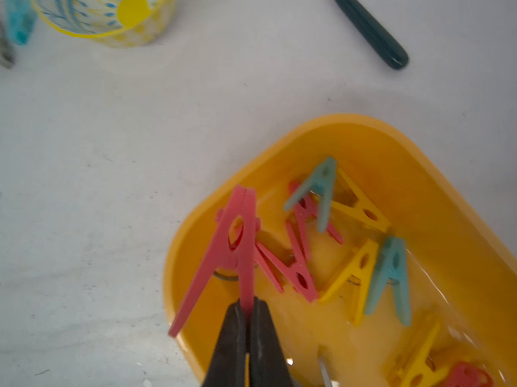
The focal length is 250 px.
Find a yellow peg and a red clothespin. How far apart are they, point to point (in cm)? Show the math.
Yellow peg: pixel (359, 266), depth ≈ 18.3 cm
Red clothespin: pixel (469, 381), depth ≈ 16.5 cm
Offset across the image ≈ 9.3 cm
Depth offset = 18.3 − 16.5 = 1.8 cm
Distance = √(offset across the image² + depth offset²) = √(9.3² + 1.8²) = 9.5 cm
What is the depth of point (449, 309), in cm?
18.1
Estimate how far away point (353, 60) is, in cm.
22.1
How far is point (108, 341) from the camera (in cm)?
20.1
